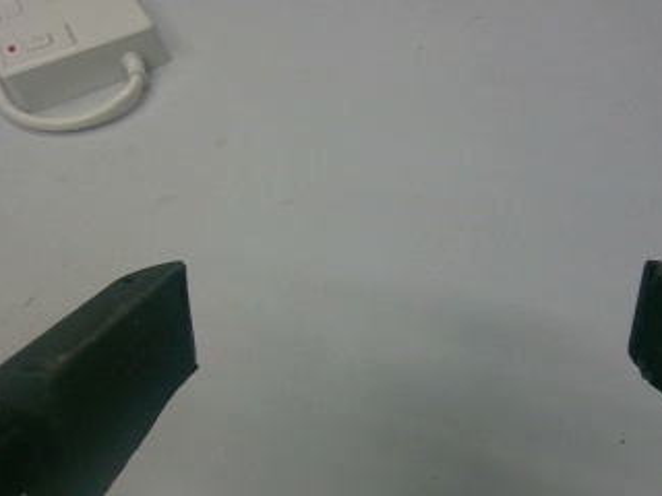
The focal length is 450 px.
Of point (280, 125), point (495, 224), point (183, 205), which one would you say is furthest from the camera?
point (280, 125)

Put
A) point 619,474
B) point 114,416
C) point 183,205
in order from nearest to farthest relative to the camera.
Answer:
point 114,416, point 619,474, point 183,205

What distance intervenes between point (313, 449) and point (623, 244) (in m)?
0.15

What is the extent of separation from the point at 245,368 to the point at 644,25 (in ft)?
1.02

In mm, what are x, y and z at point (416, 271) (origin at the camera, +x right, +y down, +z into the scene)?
(36, 10, 184)

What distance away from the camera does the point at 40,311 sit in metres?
0.19

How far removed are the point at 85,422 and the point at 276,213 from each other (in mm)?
149

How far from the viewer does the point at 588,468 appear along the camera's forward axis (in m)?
0.14

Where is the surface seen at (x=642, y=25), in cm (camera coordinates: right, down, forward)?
(19.6, -14.0, 26.6)

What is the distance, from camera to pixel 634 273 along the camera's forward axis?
173mm

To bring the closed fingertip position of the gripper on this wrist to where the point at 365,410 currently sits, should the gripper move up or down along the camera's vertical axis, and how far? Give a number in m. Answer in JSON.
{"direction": "down", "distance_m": 0.048}

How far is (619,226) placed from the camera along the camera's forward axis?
7.32 inches

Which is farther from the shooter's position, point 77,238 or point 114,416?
point 77,238

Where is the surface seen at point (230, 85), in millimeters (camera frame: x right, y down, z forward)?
(-58, -95, 268)

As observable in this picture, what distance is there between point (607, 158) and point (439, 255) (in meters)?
0.10

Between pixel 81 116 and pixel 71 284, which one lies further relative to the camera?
pixel 81 116

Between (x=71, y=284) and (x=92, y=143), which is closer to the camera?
(x=71, y=284)

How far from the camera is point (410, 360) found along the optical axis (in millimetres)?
163

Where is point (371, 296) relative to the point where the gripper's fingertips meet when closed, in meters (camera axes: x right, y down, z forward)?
(-0.002, 0.011, 0.068)

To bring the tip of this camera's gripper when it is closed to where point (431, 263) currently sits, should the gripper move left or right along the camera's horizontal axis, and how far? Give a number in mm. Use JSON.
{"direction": "right", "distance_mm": 24}

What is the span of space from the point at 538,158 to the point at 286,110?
13.5 centimetres

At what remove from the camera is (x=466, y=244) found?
0.619 ft

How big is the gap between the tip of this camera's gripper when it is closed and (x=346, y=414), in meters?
0.07

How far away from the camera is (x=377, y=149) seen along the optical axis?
0.23m

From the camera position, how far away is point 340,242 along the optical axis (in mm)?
196

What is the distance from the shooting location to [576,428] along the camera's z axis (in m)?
0.14

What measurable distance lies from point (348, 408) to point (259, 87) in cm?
19.1
